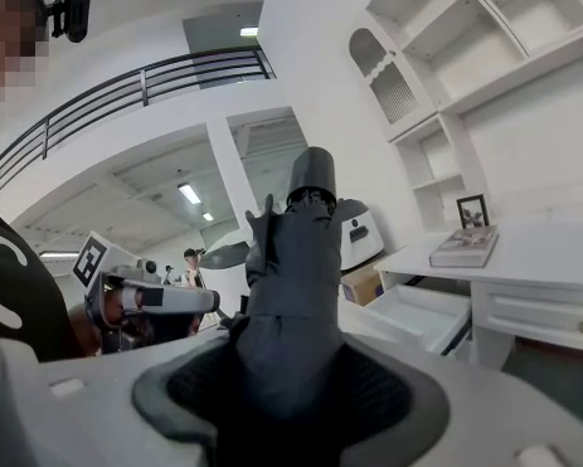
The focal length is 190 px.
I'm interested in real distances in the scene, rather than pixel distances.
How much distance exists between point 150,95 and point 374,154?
2.671m

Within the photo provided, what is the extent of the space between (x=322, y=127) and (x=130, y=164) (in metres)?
2.526

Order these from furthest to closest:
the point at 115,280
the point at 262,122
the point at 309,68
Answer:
the point at 262,122 > the point at 309,68 > the point at 115,280

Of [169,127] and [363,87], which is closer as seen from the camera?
[363,87]

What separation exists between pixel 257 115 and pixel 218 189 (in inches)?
87.94

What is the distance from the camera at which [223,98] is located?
1.820m

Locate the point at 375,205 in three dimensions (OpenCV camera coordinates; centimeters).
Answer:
(68.3, -22.7, 146.3)

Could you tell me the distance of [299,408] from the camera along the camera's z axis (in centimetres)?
7.2

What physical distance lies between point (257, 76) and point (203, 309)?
3.016 meters

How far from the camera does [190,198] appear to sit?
10.848 ft

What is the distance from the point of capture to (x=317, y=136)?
6.118ft

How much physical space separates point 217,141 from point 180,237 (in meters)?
2.996

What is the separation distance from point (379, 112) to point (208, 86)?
2305 millimetres

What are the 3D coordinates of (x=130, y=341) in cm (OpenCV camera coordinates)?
(-18.7, 12.5, 16.1)

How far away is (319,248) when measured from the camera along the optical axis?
0.103 meters

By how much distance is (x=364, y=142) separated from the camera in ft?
4.381

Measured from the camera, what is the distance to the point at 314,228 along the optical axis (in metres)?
0.106

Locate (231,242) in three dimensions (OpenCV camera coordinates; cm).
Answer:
(-31.6, 4.5, 96.5)

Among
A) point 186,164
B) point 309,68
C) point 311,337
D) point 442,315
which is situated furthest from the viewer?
point 186,164

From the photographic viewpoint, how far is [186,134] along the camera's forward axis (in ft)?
5.822

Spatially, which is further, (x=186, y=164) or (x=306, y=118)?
(x=186, y=164)

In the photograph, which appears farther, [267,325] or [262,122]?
[262,122]

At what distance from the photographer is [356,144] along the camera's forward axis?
4.634 ft
